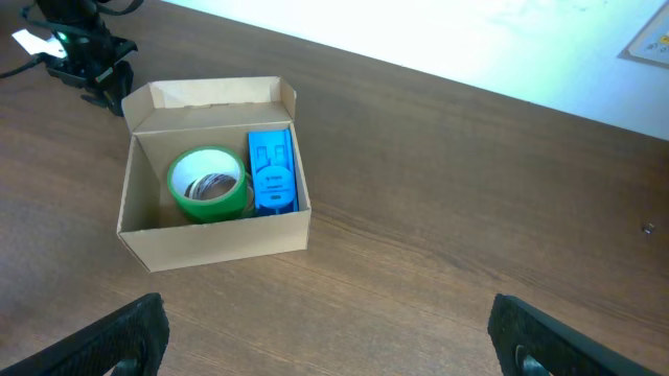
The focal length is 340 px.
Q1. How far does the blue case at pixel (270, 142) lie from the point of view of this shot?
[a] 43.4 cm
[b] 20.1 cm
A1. [a] 43.4 cm

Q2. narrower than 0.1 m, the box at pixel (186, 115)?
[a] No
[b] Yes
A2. [a] No

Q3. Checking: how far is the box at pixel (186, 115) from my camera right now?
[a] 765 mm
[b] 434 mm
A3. [b] 434 mm

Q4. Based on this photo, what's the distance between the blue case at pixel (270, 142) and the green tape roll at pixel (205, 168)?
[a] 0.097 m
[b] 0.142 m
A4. [a] 0.097 m

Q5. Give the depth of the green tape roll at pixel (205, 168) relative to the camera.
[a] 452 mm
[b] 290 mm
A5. [a] 452 mm

